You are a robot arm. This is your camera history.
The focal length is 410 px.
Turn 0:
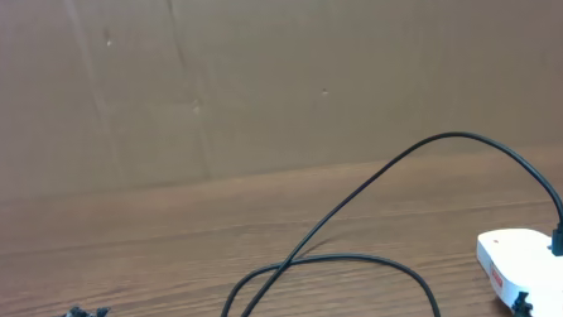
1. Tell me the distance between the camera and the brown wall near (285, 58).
The estimated depth of the brown wall near (285, 58) from the camera is 23.1 in.
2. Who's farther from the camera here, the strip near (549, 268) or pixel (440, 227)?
Between the strip near (549, 268) and pixel (440, 227), the one lying at greater depth is pixel (440, 227).
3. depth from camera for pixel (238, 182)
From where the picture was taken, pixel (238, 182) is about 24.8 in away.
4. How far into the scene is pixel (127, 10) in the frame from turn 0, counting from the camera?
The camera is separated from pixel (127, 10) in the frame from turn 0 by 22.8 in.
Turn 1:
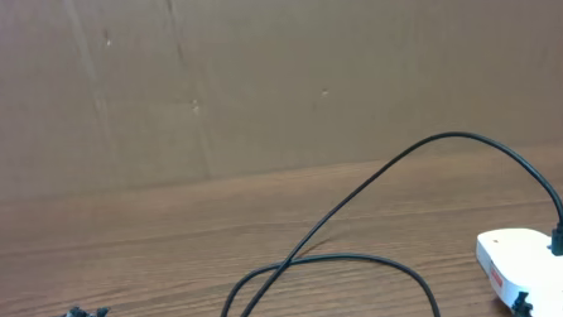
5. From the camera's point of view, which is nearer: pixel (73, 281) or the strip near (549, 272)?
When pixel (73, 281) and the strip near (549, 272) are compared by distance to the camera, the closer is the strip near (549, 272).
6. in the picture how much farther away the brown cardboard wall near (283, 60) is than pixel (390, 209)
Relative to pixel (390, 209), the brown cardboard wall near (283, 60) is further back by 3.9 in.
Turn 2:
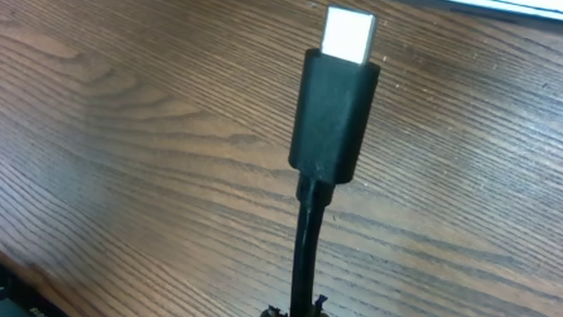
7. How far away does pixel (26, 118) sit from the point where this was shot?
The z-distance from the camera to pixel (26, 118) is 15.0 in.
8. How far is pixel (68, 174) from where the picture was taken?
The distance between the lens and pixel (68, 174) is 14.0 in.
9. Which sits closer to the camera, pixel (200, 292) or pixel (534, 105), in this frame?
Looking at pixel (200, 292) and pixel (534, 105), the camera sits closer to pixel (534, 105).
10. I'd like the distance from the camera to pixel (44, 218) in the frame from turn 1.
Pixel (44, 218) in the frame from turn 1 sits 24.1 in from the camera.
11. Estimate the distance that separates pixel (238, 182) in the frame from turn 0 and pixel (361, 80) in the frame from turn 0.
A string stretched from pixel (238, 182) in the frame from turn 0 to pixel (361, 80) in the frame from turn 0 would measure 9.4 in.
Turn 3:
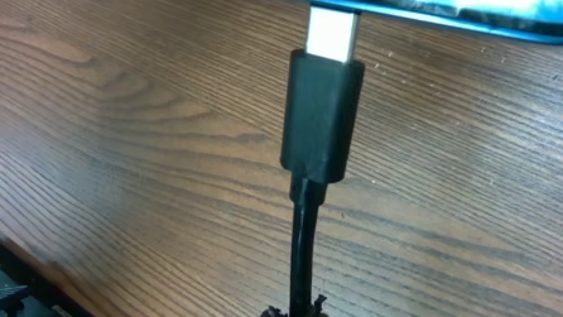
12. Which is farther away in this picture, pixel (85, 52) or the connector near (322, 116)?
Of the pair pixel (85, 52) and the connector near (322, 116), the one farther out is pixel (85, 52).
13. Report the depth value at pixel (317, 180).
The distance from the camera to pixel (317, 180) is 3.3 in.
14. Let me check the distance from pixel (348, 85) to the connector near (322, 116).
Pixel (348, 85) and the connector near (322, 116) are 0.3 in apart.
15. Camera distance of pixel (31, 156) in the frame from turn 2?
The z-distance from the camera to pixel (31, 156) in the frame from turn 2 is 14.8 in.
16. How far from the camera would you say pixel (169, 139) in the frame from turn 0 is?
The estimated depth of pixel (169, 139) in the frame from turn 0 from the camera is 25.3 in.
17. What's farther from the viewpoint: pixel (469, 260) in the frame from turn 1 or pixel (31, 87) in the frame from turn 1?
In terms of distance to the camera, between pixel (469, 260) in the frame from turn 1 and pixel (31, 87) in the frame from turn 1 the larger belongs to pixel (31, 87) in the frame from turn 1.
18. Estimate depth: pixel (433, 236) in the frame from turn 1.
The depth of pixel (433, 236) in the frame from turn 1 is 16.6 in.
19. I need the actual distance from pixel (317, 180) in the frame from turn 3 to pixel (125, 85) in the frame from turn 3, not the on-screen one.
Measured in 3D, the distance from pixel (317, 180) in the frame from turn 3 to pixel (125, 85) in the frame from turn 3 is 12.0 in.
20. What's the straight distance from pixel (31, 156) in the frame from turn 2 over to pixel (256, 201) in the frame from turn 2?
distance from pixel (31, 156) in the frame from turn 2 to pixel (256, 201) in the frame from turn 2 is roughly 8.8 in
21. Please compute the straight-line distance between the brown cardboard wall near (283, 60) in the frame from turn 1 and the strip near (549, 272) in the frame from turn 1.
The vector from the brown cardboard wall near (283, 60) in the frame from turn 1 to the strip near (549, 272) in the frame from turn 1 has a length of 16.7 in.
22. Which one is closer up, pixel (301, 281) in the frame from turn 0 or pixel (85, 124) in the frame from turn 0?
Measured from the camera, the closer of pixel (301, 281) in the frame from turn 0 and pixel (85, 124) in the frame from turn 0 is pixel (301, 281) in the frame from turn 0.
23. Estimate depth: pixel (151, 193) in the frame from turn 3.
The depth of pixel (151, 193) in the frame from turn 3 is 13.2 in.
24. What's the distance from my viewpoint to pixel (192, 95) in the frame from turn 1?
Measured from the camera, pixel (192, 95) in the frame from turn 1 is 24.2 in away.
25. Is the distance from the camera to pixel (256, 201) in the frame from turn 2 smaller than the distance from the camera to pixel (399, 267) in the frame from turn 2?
No.
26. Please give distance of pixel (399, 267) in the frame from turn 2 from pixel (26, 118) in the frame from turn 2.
The 3D distance between pixel (399, 267) in the frame from turn 2 and pixel (26, 118) in the frame from turn 2 comes to 13.6 in.
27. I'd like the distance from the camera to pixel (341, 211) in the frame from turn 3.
The estimated depth of pixel (341, 211) in the frame from turn 3 from the camera is 10.5 in.
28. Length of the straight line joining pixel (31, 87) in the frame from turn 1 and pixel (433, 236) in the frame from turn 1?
The real-world distance between pixel (31, 87) in the frame from turn 1 and pixel (433, 236) in the frame from turn 1 is approximately 23.5 in.
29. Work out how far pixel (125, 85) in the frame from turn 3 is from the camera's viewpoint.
Pixel (125, 85) in the frame from turn 3 lies at roughly 13.8 in from the camera.
